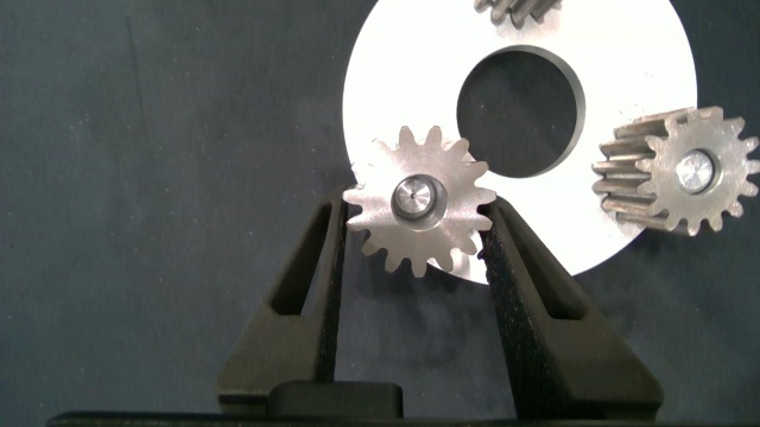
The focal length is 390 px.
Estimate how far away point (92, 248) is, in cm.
15.8
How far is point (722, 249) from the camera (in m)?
0.164
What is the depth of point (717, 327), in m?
0.168
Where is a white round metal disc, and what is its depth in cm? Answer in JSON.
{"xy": [613, 42], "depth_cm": 14.5}
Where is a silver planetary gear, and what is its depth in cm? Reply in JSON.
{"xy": [418, 196], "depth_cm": 11.2}
